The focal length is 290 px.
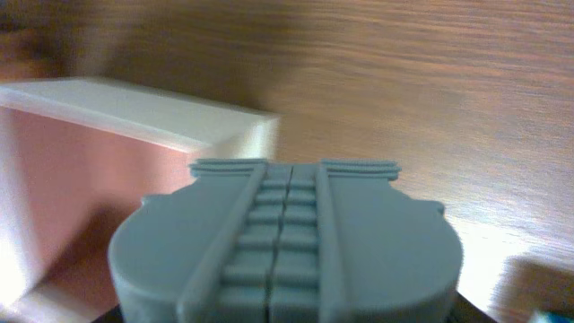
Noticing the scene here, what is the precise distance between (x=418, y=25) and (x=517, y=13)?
0.166 feet

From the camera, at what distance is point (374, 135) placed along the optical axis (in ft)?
0.683

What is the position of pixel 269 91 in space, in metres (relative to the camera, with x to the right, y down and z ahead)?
(-0.012, -0.054, 0.226)

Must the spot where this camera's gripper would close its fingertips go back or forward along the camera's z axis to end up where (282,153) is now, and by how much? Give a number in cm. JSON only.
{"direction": "forward", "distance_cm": 14.3}

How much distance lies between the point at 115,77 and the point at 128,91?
32mm

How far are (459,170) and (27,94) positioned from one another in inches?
12.45

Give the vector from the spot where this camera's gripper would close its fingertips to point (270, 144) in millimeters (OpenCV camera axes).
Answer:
(-11, -48, 144)

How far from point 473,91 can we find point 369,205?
158mm

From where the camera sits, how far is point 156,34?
9.70 inches

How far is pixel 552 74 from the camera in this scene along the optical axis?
0.539 feet

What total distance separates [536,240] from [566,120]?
0.264ft

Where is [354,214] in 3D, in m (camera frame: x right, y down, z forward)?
(0.015, 0.012, 0.064)

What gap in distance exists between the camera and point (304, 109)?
221mm

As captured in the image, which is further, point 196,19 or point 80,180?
point 80,180

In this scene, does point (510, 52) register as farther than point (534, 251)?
No

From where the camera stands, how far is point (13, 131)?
0.219 meters

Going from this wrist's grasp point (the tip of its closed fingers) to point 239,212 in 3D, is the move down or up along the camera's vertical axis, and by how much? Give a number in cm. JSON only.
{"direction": "up", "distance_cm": 2.4}

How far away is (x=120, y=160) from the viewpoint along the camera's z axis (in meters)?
0.276

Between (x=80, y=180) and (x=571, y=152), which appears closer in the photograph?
(x=571, y=152)

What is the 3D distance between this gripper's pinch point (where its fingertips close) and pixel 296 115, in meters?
0.147

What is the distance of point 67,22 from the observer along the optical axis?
0.278 metres

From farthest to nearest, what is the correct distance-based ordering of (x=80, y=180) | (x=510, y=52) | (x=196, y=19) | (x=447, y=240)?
(x=80, y=180), (x=196, y=19), (x=510, y=52), (x=447, y=240)

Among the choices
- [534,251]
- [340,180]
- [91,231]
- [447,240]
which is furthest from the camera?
[91,231]

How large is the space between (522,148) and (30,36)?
42.6 centimetres

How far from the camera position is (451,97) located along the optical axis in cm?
18.5

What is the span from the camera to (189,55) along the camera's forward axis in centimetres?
24.1

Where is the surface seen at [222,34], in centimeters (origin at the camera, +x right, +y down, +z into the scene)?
(-4.8, -9.8, 22.6)
